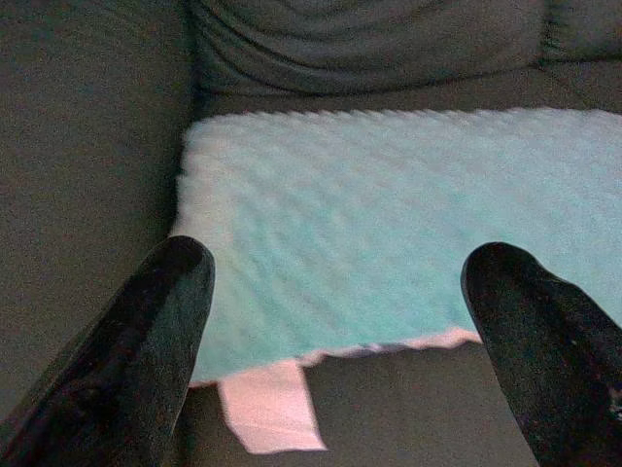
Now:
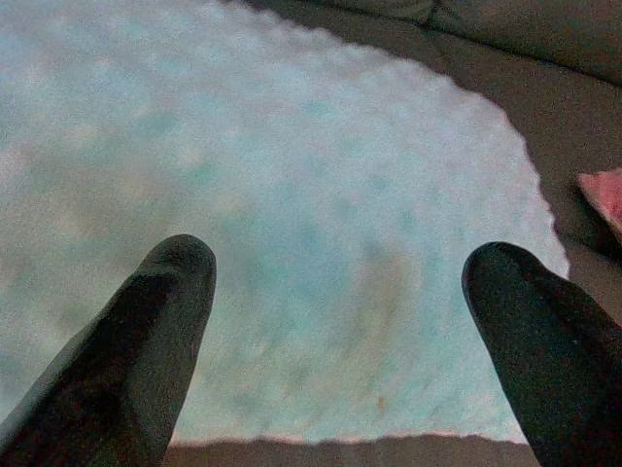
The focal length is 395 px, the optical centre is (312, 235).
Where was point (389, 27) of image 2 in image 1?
[509, 78]
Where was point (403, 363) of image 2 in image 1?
[591, 274]
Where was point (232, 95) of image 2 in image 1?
[461, 159]
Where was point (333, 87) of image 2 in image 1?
[505, 140]
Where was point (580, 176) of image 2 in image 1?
out of view
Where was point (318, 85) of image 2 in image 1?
[497, 141]
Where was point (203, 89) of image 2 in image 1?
[448, 160]
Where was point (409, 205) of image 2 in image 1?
[569, 190]
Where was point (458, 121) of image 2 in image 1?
[588, 136]
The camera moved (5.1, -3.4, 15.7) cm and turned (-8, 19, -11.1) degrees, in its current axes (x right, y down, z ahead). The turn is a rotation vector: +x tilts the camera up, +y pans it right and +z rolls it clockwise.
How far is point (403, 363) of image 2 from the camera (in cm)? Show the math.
Match in image 1: (591, 274)
Lens distortion: small
Without the rotation = (591, 274) rotated by (8, -19, 11.1) degrees = (420, 250)
Shift in y = 250 - 363 = -113 px
Pixels from centre = 250 - 235 = 15 px
Depth = (focal length * move down - pixels from centre * move ahead) / shift = (395 * (-3.4) - 15 * 15.7) / (-113) = (-1343 - 235.5) / (-113) = -1578.5 / (-113) = 14.0 cm
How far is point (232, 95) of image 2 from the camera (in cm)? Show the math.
Match in image 1: (461, 159)
Lens distortion: small
Without the rotation = (461, 159) rotated by (8, -19, 11.1) degrees = (343, 124)
Shift in x = 343 - 232 = 111 px
Pixels from centre = 343 - 312 = 31 px
Depth = (focal length * move right - pixels from centre * move ahead) / shift = (395 * 5.1 - 31 * 15.7) / 111 = (2014.5 - 486.7) / 111 = 1527.8 / 111 = 13.8 cm
